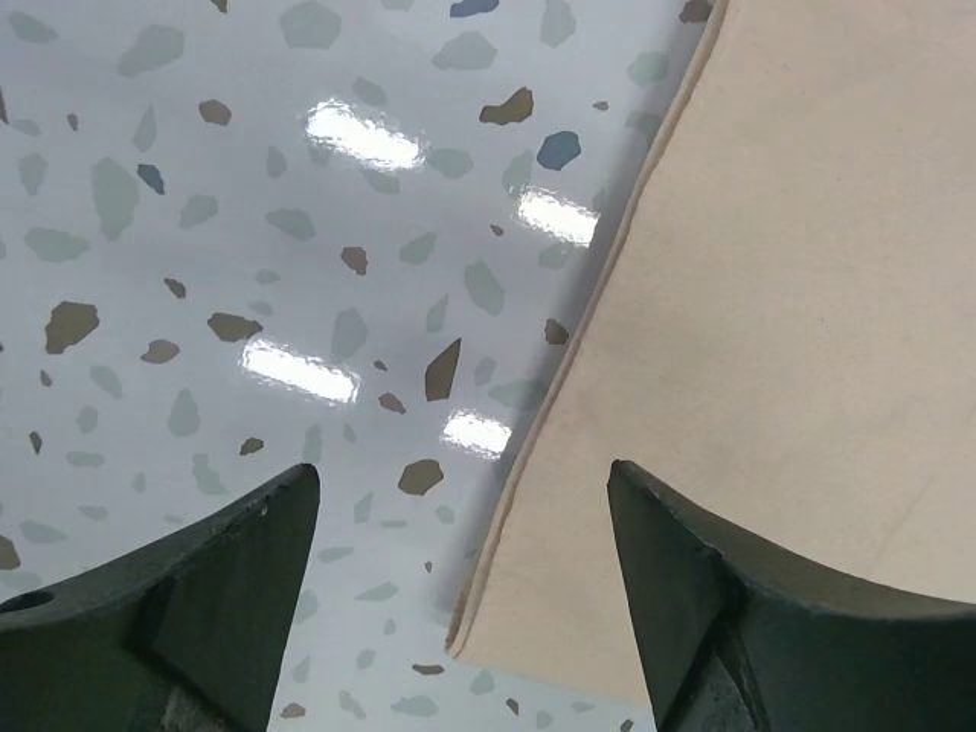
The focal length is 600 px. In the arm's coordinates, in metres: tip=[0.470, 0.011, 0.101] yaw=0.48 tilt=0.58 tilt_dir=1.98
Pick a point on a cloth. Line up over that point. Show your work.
Cloth: pixel (773, 351)
Spot straight below the gripper: (463, 377)
Error right in the image ≈ 0.122 m
Error up in the image ≈ 0.011 m
Image right, in the arm's axes = (cos(yaw), sin(yaw)) = (cos(0.48), sin(0.48)) = (0.887, 0.462)
Image up, in the arm's axes = (-sin(yaw), cos(yaw)) = (-0.462, 0.887)
Move = error right × image right + error up × image up = 0.122 × (0.887, 0.462) + 0.011 × (-0.462, 0.887) = (0.103, 0.066) m
Target = tip + move = (0.470, 0.011) + (0.103, 0.066) = (0.573, 0.077) m
Distance to move = √(0.103² + 0.066²) = 0.122 m
Lined up before the move (within 0.02 m)? 0.122 ≥ 0.02, so no
